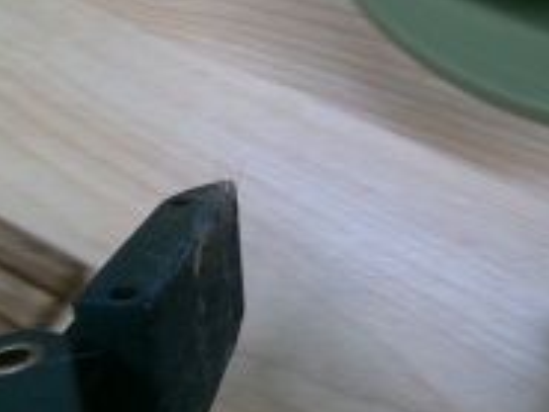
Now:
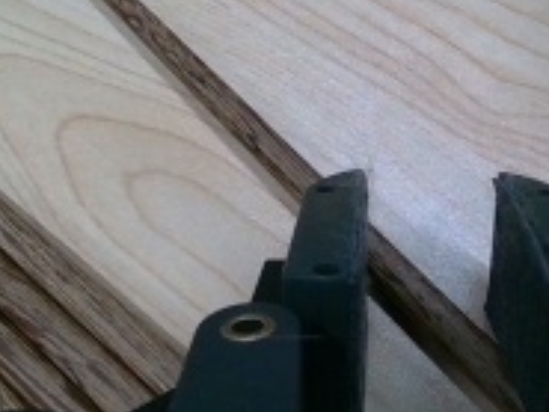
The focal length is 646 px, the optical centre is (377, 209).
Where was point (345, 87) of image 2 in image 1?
out of view
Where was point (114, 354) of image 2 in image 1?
out of view
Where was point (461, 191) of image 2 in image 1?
[124, 56]
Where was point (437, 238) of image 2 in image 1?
[101, 91]
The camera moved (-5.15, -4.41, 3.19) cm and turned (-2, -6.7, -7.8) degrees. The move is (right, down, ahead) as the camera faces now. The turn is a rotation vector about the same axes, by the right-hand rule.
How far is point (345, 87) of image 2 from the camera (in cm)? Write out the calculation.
Same point in image 1: out of view, so can't triangulate
Estimated depth ≈ 13.5 cm
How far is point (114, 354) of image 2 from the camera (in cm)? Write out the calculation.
Same point in image 1: out of view, so can't triangulate
Estimated depth ≈ 10.7 cm
